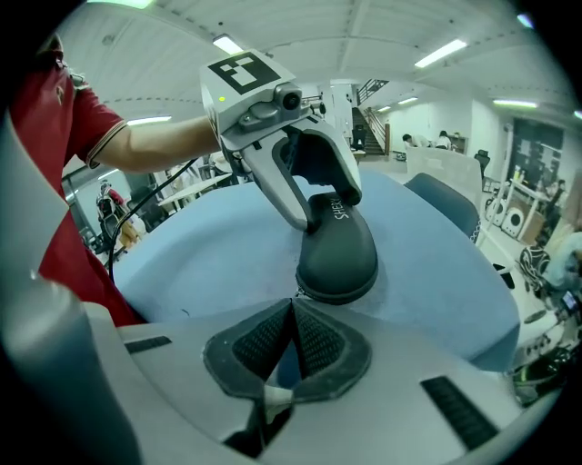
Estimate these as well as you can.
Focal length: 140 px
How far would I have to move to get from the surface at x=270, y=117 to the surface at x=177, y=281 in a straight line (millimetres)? Approx. 239 mm.
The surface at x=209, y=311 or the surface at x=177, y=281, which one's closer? The surface at x=209, y=311.
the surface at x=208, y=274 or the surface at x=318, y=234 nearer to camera The surface at x=318, y=234.
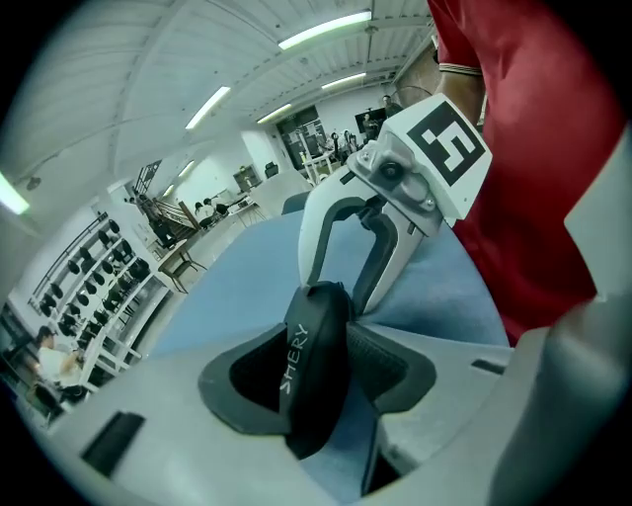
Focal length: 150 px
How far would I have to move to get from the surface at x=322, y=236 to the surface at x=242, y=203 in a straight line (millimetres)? Approx. 2030 mm.
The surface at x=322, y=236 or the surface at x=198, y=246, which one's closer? The surface at x=322, y=236.
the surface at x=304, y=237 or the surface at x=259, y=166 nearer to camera The surface at x=304, y=237.
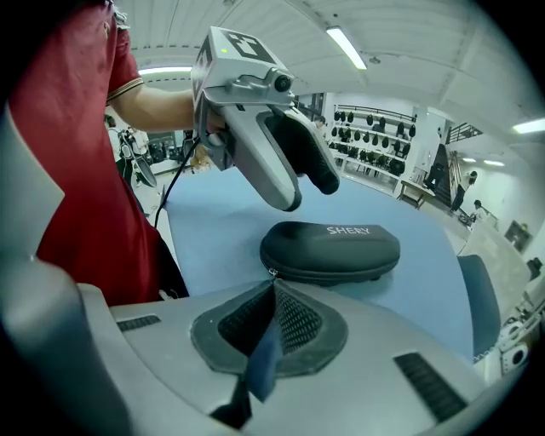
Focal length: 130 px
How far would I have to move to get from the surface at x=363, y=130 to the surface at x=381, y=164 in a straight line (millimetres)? Approx. 913 mm.
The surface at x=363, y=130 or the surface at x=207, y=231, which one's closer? The surface at x=207, y=231.
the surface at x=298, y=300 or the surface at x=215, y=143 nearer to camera The surface at x=298, y=300.
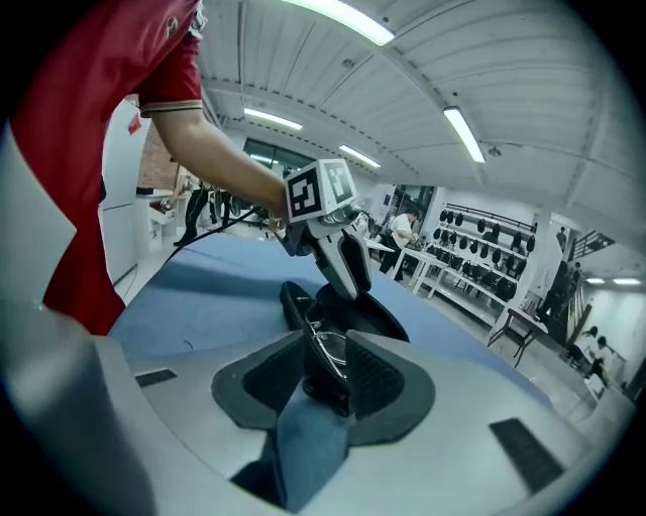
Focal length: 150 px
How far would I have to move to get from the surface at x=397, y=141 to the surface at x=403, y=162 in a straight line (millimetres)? Approx. 920 mm.
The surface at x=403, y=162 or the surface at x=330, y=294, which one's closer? The surface at x=330, y=294.
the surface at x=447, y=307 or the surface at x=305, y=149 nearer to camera The surface at x=447, y=307.
